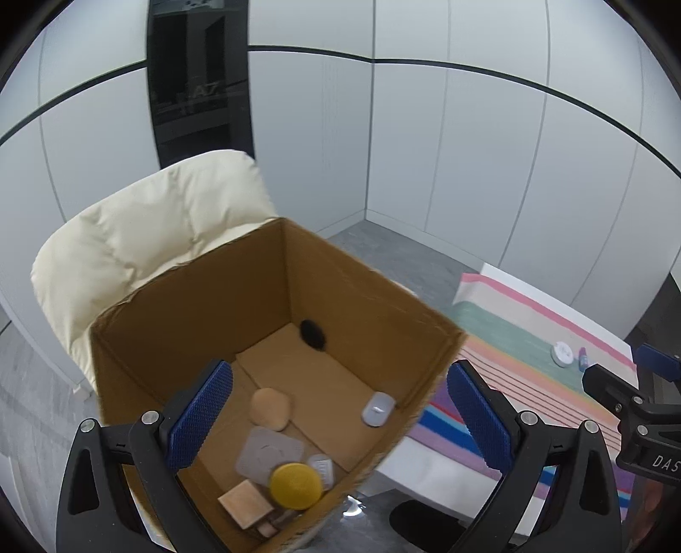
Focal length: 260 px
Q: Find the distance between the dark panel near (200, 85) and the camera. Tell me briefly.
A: About 58.0 centimetres.
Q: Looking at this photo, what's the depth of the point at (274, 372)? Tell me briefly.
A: Close to 39.9 centimetres.
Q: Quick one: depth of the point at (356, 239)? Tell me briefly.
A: Roughly 150.3 centimetres from the viewpoint.
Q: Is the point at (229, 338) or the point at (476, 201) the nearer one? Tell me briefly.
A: I'd say the point at (229, 338).
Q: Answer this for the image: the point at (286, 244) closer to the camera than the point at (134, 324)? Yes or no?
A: No.
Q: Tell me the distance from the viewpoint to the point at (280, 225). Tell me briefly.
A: Its depth is about 34.3 centimetres.
